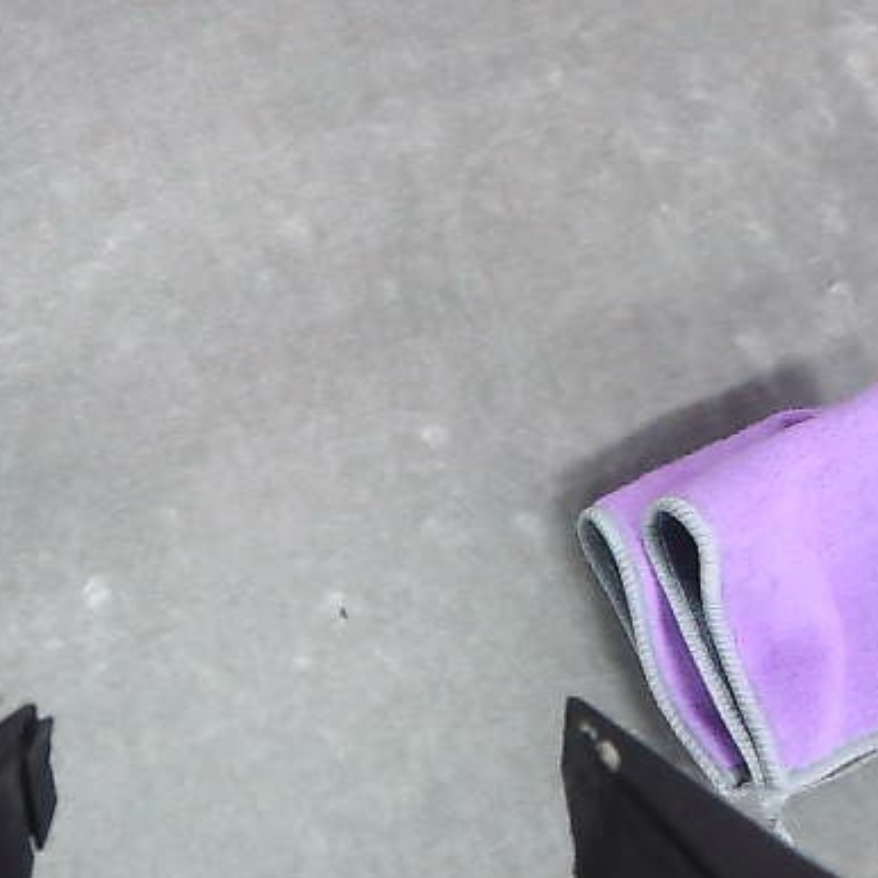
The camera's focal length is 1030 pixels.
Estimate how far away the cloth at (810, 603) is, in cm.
34.5
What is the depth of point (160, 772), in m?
0.324
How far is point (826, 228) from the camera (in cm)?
40.8
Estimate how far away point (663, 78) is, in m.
0.410
